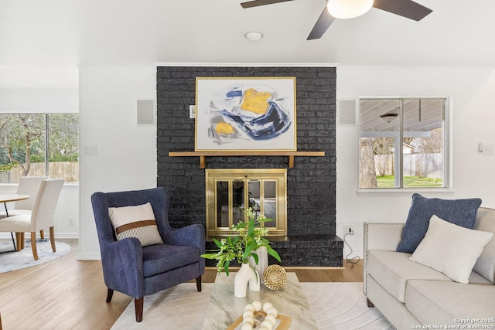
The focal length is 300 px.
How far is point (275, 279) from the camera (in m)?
1.888
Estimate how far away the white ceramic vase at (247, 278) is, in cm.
183.6
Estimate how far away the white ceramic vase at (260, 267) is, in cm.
197.2
